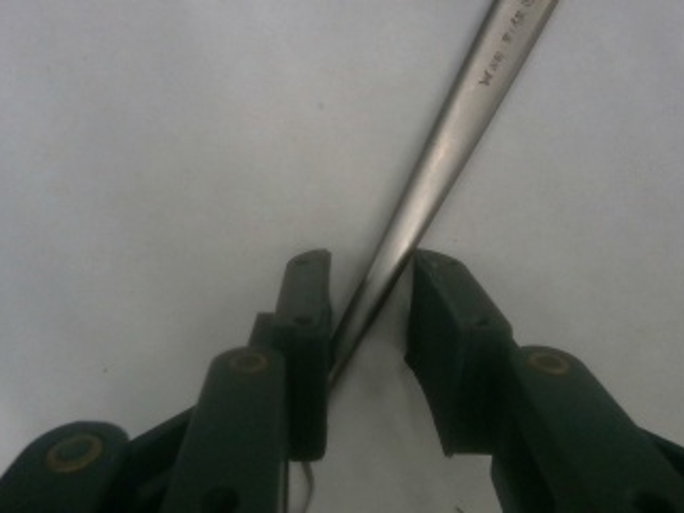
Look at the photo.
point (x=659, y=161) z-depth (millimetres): 110
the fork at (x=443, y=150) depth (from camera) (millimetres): 109
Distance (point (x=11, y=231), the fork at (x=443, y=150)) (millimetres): 105
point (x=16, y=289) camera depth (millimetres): 109
